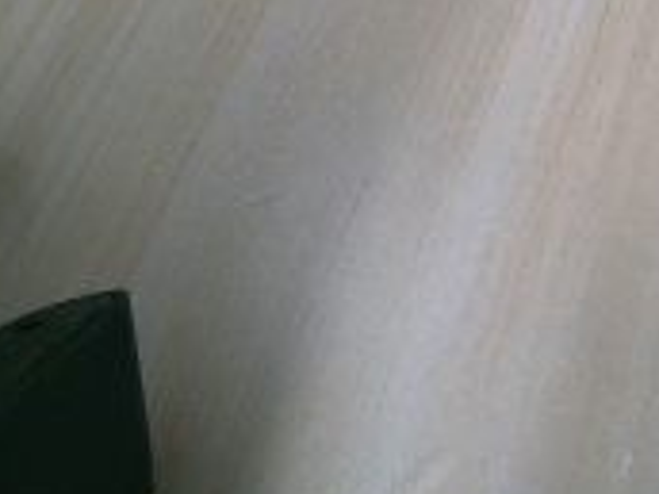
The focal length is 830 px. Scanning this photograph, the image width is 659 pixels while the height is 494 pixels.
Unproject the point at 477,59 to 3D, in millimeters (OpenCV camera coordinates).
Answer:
(22, -28, 124)

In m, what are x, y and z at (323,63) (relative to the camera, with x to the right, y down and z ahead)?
(0.000, -0.027, 0.127)

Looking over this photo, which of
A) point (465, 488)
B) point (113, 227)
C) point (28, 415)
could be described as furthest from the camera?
point (113, 227)

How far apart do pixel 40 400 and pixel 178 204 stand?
4.9 centimetres

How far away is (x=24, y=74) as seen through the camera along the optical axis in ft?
0.436

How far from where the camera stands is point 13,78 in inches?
5.22

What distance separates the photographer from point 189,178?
0.120 m

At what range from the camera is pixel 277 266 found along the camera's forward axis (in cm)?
11.2

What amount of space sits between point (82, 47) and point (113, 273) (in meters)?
0.040

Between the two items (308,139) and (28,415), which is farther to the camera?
(308,139)

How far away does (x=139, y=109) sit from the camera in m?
0.127

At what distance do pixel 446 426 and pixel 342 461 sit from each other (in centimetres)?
1.3

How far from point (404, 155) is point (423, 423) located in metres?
0.039

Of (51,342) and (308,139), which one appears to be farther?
(308,139)

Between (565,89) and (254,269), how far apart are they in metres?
0.052

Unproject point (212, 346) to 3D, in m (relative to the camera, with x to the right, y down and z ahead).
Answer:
(-0.014, 0.013, 0.108)

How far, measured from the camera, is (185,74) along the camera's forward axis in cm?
12.9

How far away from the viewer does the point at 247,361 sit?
4.19 inches

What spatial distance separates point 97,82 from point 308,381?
0.190 feet

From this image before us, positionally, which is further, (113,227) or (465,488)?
(113,227)

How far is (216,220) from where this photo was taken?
11.6cm

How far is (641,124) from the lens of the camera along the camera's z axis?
0.377 feet

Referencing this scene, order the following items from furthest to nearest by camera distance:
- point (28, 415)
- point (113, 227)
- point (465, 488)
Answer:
1. point (113, 227)
2. point (465, 488)
3. point (28, 415)
